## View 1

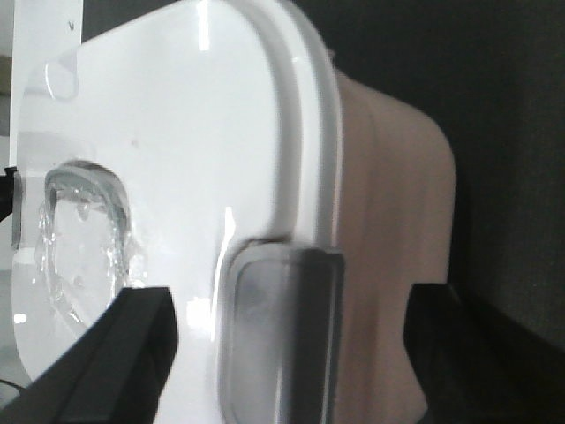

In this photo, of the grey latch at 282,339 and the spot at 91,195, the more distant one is the spot at 91,195.
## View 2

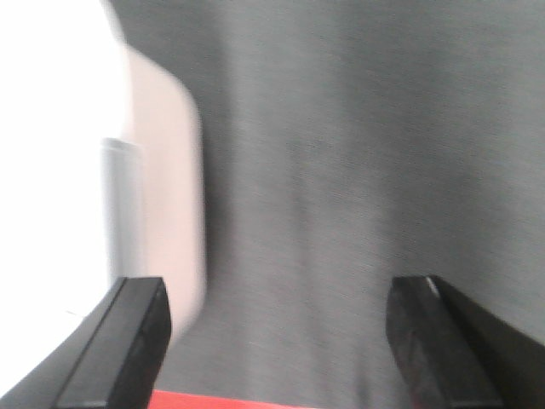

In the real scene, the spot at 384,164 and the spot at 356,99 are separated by 51 millimetres, point to point.
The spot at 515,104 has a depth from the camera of 280 millimetres.
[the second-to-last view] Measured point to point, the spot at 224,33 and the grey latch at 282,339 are 88 millimetres apart.
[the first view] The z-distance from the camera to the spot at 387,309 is 169 millimetres.
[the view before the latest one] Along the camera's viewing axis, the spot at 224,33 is 128 millimetres out.
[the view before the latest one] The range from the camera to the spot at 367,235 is 156 millimetres.
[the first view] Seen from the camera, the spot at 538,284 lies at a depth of 193 millimetres.
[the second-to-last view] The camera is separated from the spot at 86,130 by 216 millimetres.
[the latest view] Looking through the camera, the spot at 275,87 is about 292 millimetres away.
